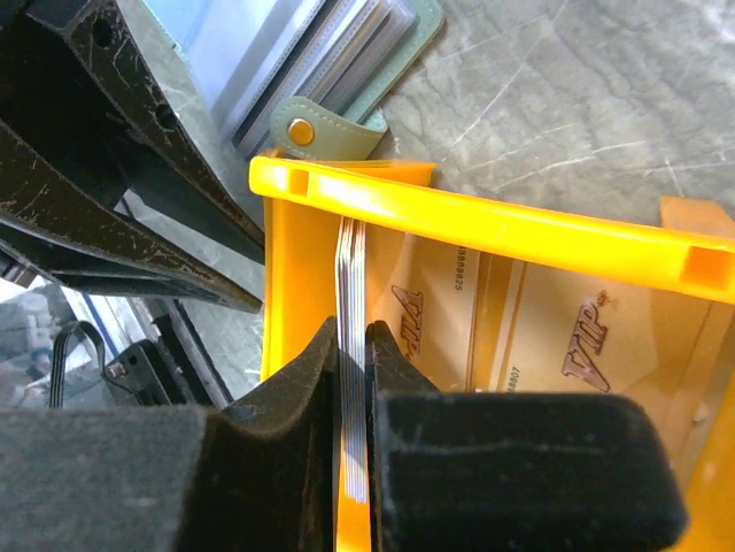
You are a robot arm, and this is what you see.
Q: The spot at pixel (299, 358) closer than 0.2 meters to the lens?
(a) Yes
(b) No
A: a
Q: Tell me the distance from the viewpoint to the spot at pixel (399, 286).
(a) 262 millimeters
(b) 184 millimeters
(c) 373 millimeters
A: b
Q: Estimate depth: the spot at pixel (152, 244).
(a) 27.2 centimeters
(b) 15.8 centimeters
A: b
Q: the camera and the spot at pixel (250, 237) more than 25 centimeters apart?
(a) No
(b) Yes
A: a
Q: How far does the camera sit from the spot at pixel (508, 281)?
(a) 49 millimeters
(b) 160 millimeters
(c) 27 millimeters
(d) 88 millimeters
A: b
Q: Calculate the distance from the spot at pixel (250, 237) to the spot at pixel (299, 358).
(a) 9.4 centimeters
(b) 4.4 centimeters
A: a
